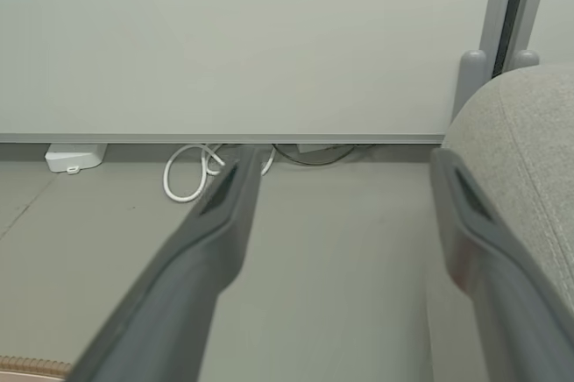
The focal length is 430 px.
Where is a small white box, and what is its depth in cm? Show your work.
Pixel: (69, 157)
Endpoints: (46, 159), (102, 159)
Span in the image = 102 − 46 = 56 px
Real span ≈ 9.8 cm
Distance = focal length × real span ÷ span in the image = 430 × 9.8 ÷ 56 = 75.2 cm
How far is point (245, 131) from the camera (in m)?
0.75
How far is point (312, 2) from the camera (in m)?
0.62
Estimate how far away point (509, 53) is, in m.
0.67
